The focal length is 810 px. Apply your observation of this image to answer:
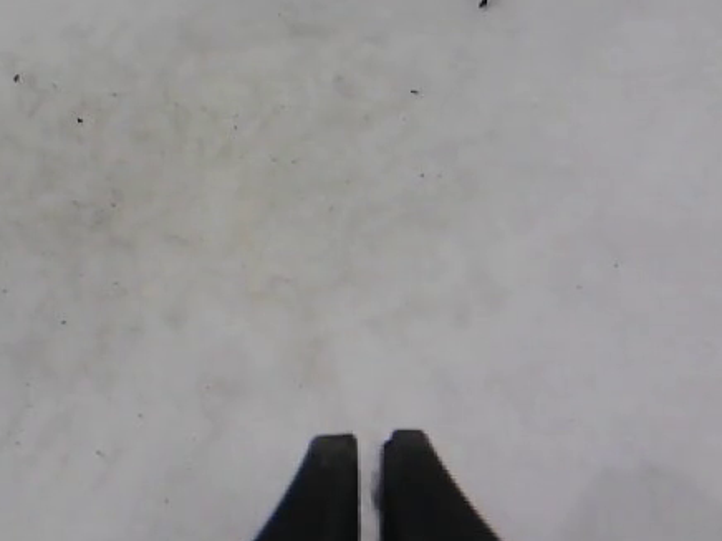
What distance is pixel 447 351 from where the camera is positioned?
0.23 meters

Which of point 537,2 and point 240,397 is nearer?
point 240,397

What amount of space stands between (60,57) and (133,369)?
7.22 inches

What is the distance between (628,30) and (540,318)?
0.12m

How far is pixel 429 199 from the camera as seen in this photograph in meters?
0.26

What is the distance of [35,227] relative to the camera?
1.013 ft

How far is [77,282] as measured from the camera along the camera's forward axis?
0.29 metres

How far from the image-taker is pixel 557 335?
22.0 centimetres

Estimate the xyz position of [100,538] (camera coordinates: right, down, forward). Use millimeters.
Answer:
(-72, 74, 225)

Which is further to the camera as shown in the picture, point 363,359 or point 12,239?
point 12,239

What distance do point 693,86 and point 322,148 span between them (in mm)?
123

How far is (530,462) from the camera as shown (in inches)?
7.95

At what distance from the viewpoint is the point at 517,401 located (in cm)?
21.2

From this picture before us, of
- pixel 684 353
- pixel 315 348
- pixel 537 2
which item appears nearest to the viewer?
pixel 684 353

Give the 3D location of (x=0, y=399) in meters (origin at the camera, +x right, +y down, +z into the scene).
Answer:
(-0.117, 0.042, 0.265)

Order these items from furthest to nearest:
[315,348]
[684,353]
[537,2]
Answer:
[537,2] > [315,348] > [684,353]

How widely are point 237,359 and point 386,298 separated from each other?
0.05 meters

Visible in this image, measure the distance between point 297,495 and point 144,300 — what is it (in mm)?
181

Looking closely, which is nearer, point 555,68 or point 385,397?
point 385,397

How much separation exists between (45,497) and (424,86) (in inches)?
7.19

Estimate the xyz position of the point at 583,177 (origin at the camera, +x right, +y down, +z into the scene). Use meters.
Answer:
(0.068, -0.028, 0.247)

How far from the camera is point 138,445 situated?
239mm

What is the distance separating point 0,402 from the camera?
0.867 ft
